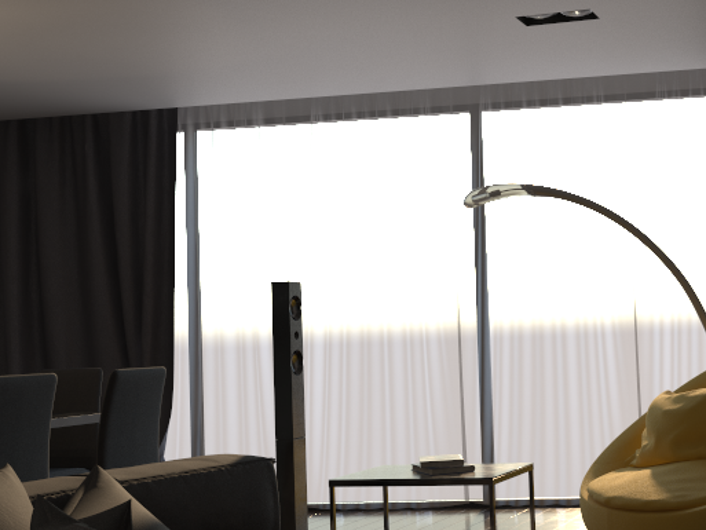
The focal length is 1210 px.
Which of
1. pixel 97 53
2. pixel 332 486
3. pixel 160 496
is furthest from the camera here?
pixel 97 53

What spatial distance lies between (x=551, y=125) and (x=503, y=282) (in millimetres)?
1005

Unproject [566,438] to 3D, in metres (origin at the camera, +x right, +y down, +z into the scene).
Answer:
(1.26, 1.04, 7.19)

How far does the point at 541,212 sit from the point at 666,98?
103 centimetres

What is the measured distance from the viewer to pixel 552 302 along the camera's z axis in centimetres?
734

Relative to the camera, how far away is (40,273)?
8232mm

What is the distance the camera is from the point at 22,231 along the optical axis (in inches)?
327

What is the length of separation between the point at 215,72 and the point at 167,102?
896 millimetres

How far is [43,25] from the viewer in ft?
19.1

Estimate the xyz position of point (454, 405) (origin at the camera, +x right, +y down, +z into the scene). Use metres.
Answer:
(0.62, 0.86, 7.48)

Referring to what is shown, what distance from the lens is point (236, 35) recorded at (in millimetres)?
5942

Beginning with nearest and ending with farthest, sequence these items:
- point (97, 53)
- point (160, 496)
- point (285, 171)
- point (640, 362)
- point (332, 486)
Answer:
point (160, 496) → point (332, 486) → point (97, 53) → point (640, 362) → point (285, 171)

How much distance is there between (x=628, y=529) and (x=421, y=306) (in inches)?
122

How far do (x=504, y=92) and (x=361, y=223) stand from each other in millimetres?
1220

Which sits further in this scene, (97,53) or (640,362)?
(640,362)

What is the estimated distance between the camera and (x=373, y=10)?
18.0ft

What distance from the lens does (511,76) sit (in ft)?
22.3

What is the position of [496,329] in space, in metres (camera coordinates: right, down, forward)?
(0.87, 0.40, 7.44)

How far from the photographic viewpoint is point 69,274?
825 cm

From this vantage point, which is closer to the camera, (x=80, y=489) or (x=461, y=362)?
(x=80, y=489)

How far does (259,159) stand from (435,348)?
5.51 ft

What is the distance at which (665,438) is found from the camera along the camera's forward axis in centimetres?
516
